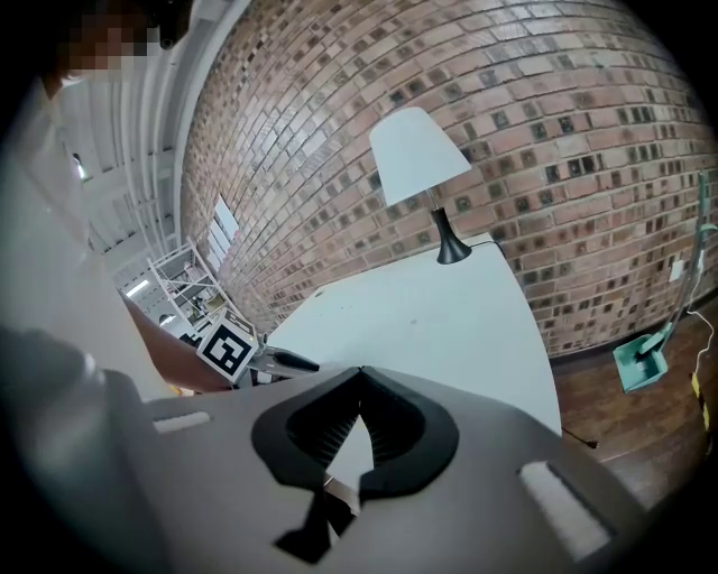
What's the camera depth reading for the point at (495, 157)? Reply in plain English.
Estimated at 317 mm.
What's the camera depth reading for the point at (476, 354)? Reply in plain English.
Estimated at 179 mm.
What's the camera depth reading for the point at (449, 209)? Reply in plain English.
Estimated at 456 mm.
